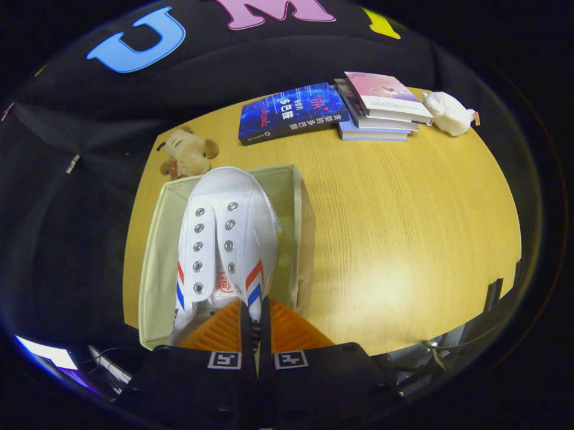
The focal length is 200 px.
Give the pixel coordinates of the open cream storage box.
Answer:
(156, 256)

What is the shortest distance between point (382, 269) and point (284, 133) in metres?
0.39

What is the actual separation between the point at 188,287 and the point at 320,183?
12.77 inches

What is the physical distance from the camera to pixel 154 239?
22.3 centimetres

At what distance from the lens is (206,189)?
168 mm

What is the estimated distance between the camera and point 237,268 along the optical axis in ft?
0.42

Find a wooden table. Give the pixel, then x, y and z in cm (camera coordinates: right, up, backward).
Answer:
(395, 227), at (19.4, -2.2, -31.1)

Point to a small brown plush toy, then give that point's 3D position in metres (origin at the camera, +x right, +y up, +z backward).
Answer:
[186,154], at (-0.256, 0.188, -0.445)

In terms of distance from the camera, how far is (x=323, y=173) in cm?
39.1

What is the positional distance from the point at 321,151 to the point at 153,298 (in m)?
0.45

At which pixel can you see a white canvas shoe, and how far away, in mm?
[227, 239], 139 mm

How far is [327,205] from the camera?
36.2 cm

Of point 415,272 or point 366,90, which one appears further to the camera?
point 366,90

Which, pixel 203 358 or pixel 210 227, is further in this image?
pixel 210 227

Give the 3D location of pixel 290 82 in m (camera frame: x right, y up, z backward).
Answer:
(0.039, 0.558, -0.565)

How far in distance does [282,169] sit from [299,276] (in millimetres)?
128

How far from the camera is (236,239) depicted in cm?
13.8

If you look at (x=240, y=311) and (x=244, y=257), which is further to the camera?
(x=244, y=257)

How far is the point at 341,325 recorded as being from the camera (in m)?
0.26

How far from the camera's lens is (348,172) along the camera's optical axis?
0.38 m

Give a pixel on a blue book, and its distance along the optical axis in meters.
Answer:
(291, 111), 0.407 meters

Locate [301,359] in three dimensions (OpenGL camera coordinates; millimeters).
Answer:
(9, -67, -58)
